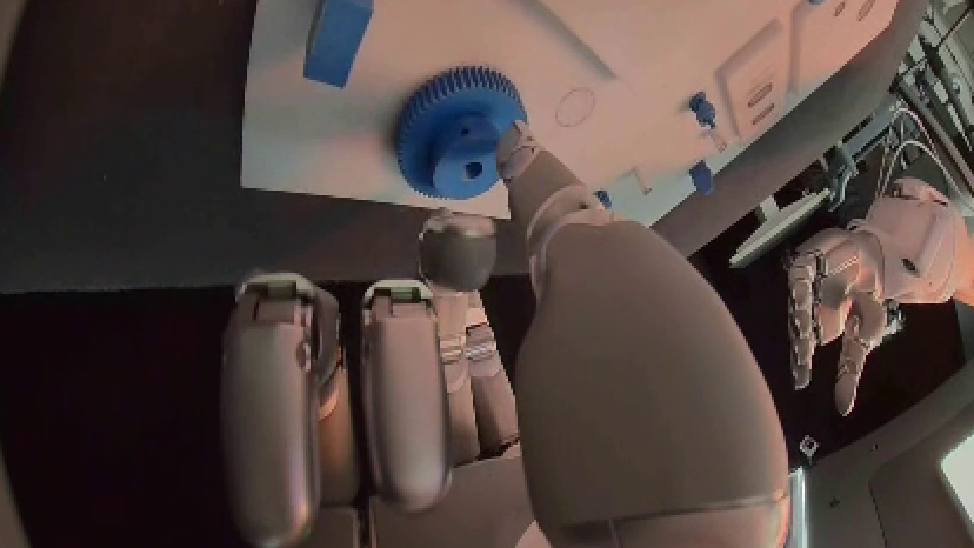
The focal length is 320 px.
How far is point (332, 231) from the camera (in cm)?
15.7
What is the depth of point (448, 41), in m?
0.10
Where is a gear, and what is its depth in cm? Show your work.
Position in the image: (455, 132)
Edges: (426, 194), (484, 68)
Apparent size = √((484 - 426)² + (194 - 68)²) = 139 px
Actual size ≈ 5.2 cm
Depth = focal length · actual size / apparent size = 320 · 5.2 / 139 = 12.0 cm
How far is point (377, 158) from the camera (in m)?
0.13
